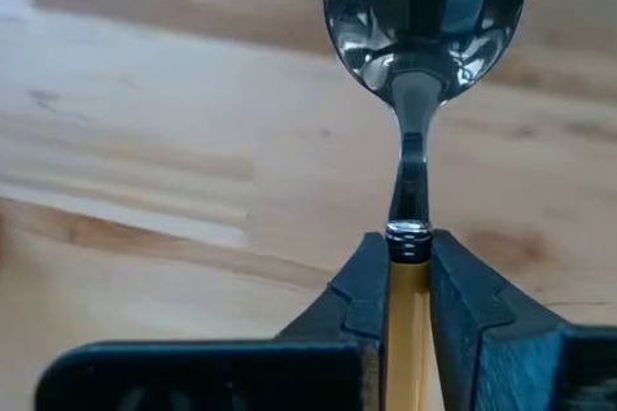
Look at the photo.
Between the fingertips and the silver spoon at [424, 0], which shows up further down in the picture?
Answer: the fingertips
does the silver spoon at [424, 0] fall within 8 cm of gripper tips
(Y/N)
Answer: Y
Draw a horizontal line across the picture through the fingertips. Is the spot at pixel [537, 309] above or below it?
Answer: below
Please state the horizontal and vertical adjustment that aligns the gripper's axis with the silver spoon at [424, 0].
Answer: right 0.4 cm, up 6.0 cm
